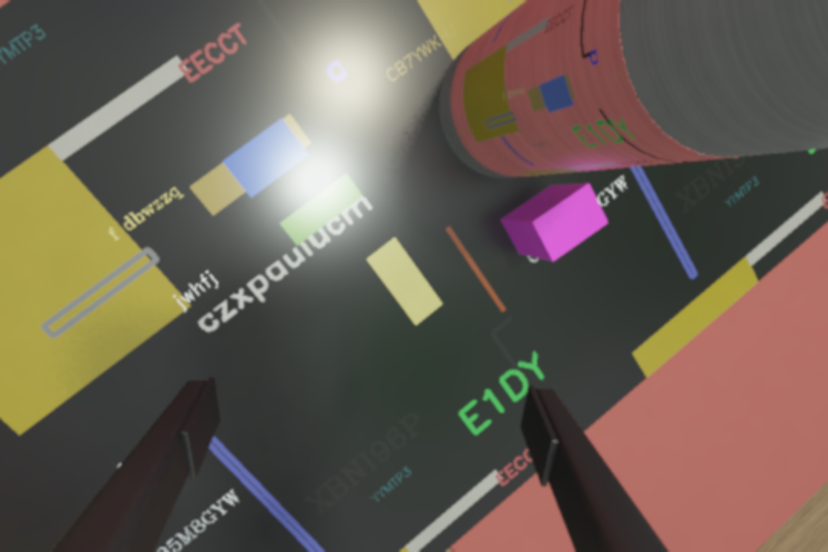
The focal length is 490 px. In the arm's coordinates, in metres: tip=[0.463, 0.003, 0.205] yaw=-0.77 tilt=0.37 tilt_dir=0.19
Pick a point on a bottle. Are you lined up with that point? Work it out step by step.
Bottle: pixel (658, 83)
Spot straight below the gripper: (319, 302)
Error right in the image ≈ 0.060 m
Error up in the image ≈ 0.073 m
Image right, in the arm's axes = (cos(yaw), sin(yaw)) = (cos(-0.77), sin(-0.77)) = (0.718, -0.696)
Image up, in the arm's axes = (-sin(yaw), cos(yaw)) = (0.696, 0.718)
Move = error right · image right + error up · image up = 0.060 · (0.718, -0.696) + 0.073 · (0.696, 0.718) = (0.094, 0.011) m
New position = tip + move = (0.463, 0.003) + (0.094, 0.011) = (0.557, 0.014) m
Length of the move = √(0.094² + 0.011²) = 0.095 m
Lined up (within 0.02 m)? 0.095 ≥ 0.02, so no
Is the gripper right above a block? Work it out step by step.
Block: pixel (554, 221)
Spot straight below the gripper: (319, 302)
Error right in the image ≈ 0.098 m
Error up in the image ≈ 0.040 m
Image right, in the arm's axes = (cos(yaw), sin(yaw)) = (cos(-0.77), sin(-0.77)) = (0.718, -0.696)
Image up, in the arm's axes = (-sin(yaw), cos(yaw)) = (0.696, 0.718)
Move = error right · image right + error up · image up = 0.098 · (0.718, -0.696) + 0.040 · (0.696, 0.718) = (0.098, -0.039) m
New position = tip + move = (0.463, 0.003) + (0.098, -0.039) = (0.561, -0.036) m
Length of the move = √(0.098² + (-0.039)²) = 0.105 m
Lined up (within 0.02 m)? 0.105 ≥ 0.02, so no
